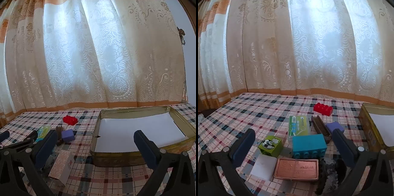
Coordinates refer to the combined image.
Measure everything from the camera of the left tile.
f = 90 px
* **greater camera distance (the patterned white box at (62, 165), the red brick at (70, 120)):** the red brick
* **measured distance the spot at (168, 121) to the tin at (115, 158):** 25.7 cm
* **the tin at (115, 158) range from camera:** 14.8 cm
